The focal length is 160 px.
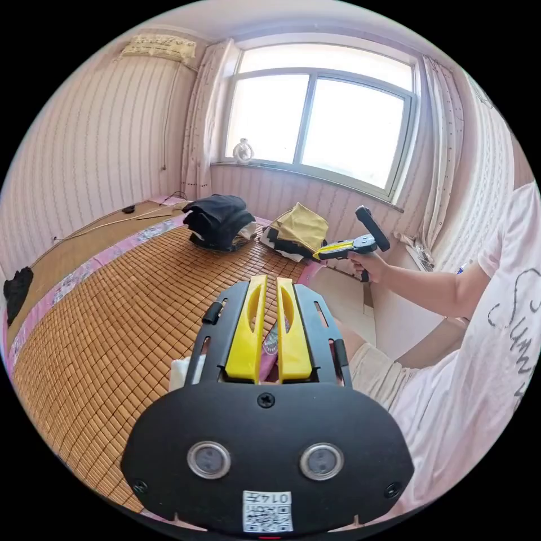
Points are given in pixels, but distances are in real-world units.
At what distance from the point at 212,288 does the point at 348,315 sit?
118.3 cm

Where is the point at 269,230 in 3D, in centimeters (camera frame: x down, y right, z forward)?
(-21.3, -1.5, 71.6)

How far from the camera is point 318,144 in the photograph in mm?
1224

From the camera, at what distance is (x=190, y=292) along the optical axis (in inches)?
19.65

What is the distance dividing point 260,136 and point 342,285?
74.15 inches

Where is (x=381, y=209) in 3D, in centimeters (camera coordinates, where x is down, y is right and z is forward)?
(-61.3, 98.6, 116.6)

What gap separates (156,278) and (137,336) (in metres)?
0.256

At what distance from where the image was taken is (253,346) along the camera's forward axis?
7.1 centimetres

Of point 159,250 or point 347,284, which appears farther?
point 347,284

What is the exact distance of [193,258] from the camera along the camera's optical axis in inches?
25.59

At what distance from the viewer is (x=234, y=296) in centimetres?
9.7

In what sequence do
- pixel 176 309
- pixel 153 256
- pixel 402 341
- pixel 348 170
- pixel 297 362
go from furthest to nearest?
pixel 348 170
pixel 402 341
pixel 153 256
pixel 176 309
pixel 297 362

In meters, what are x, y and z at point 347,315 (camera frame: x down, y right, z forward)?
(0.333, 0.660, 1.276)

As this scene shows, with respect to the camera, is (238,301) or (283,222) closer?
(238,301)

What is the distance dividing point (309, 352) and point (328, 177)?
68.13 inches

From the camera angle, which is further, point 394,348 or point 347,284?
point 347,284

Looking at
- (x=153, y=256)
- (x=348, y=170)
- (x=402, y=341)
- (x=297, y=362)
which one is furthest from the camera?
(x=348, y=170)

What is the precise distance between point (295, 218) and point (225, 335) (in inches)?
28.29

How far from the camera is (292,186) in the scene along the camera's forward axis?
140.6cm

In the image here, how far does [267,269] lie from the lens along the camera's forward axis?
0.664m

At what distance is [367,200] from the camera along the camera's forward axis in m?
1.185

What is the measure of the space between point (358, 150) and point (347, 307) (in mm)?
1528

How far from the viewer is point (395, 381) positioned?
0.219 m
